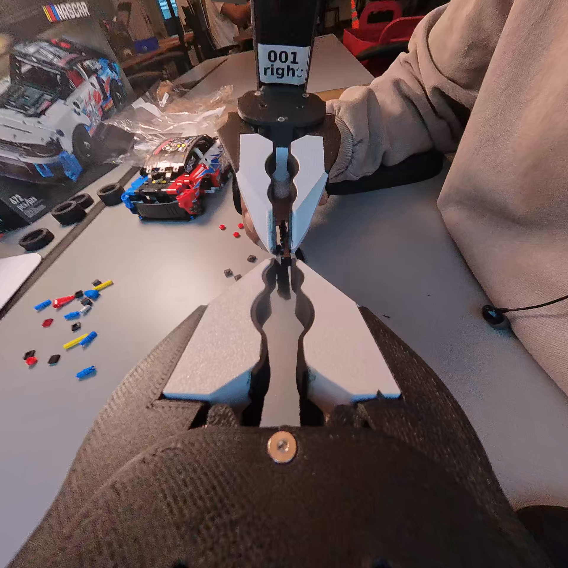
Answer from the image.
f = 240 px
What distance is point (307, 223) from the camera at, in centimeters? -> 15.3
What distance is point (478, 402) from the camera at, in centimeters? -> 15.9
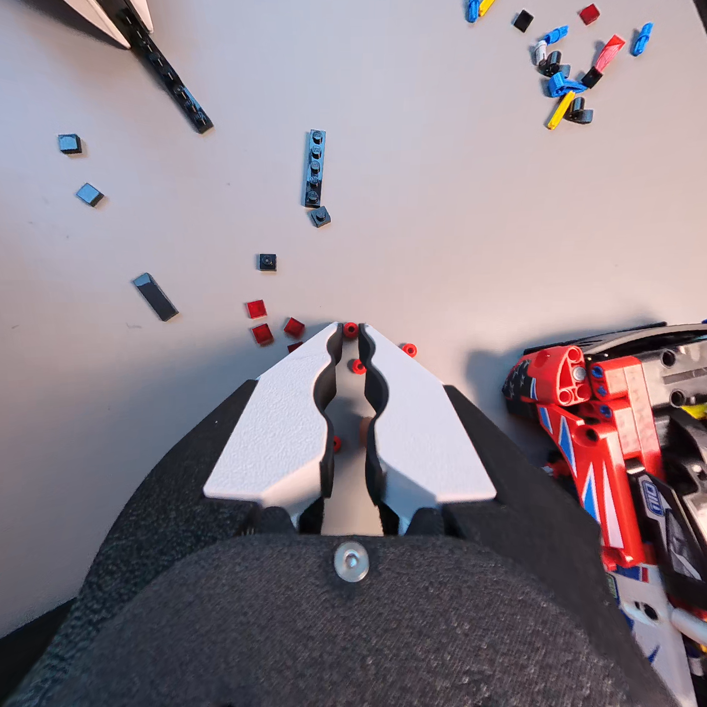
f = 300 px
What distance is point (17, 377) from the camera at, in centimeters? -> 14.0
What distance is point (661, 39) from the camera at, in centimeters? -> 18.0
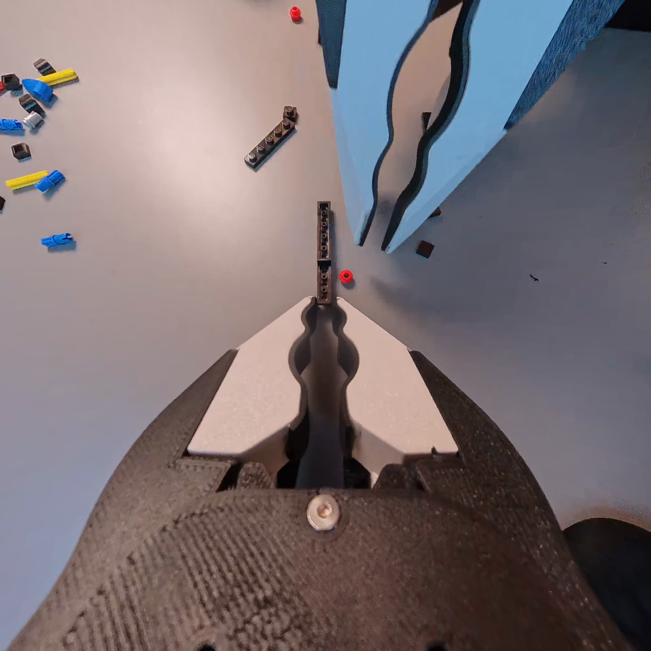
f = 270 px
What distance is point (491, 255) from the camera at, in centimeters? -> 16.4
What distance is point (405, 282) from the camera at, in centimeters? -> 16.0
